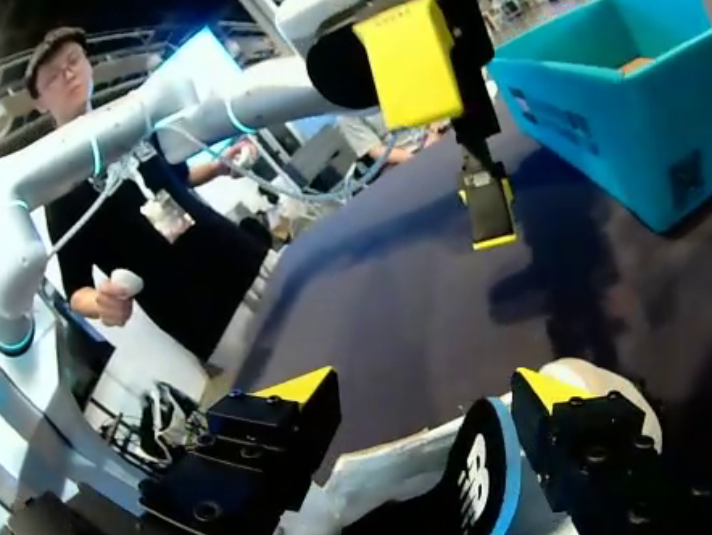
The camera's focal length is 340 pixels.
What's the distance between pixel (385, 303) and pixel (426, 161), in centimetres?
Looks like 37.7cm.
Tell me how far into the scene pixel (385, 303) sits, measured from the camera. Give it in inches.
Pixel (385, 303) sits about 16.5in away.
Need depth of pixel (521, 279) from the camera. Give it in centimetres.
Approximately 28.6cm.
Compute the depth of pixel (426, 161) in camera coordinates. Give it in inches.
Estimated at 26.3in.
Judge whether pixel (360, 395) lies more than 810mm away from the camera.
no
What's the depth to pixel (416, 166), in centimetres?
That's 69.0cm.
